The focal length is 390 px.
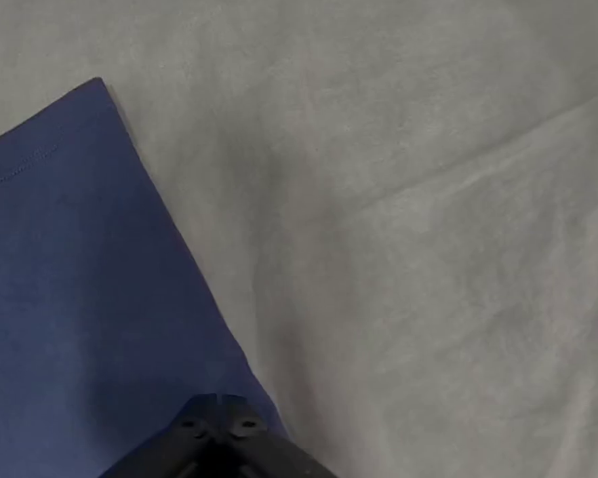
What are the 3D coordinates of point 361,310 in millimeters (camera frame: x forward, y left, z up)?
(125, -21, -23)

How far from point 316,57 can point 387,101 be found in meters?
0.04

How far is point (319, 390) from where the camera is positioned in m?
0.12

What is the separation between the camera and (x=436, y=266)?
0.13 metres

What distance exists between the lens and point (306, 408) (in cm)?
11.3

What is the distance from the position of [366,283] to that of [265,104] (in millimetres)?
80

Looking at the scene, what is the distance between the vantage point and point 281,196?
0.443 feet

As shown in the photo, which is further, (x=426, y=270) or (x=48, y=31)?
(x=48, y=31)

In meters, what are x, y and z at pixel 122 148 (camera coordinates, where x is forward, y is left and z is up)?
(0.133, 0.066, 0.035)

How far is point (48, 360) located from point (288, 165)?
0.11 m

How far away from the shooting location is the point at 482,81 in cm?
16.9

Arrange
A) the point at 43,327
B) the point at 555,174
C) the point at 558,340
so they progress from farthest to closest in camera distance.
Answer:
the point at 555,174
the point at 558,340
the point at 43,327

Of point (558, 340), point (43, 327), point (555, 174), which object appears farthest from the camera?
point (555, 174)

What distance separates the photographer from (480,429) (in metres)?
0.12

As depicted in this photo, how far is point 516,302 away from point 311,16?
157mm

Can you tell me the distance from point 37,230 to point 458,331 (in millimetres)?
156

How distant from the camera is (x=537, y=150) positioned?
0.16m

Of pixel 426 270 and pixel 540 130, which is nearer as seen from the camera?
pixel 426 270

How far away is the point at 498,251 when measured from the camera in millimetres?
139

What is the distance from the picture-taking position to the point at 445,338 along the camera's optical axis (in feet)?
0.41

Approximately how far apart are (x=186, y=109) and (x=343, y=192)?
70 mm

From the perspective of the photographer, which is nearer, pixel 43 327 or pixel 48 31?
pixel 43 327

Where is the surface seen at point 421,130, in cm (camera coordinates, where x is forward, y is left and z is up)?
(15.3, -5.2, 4.4)
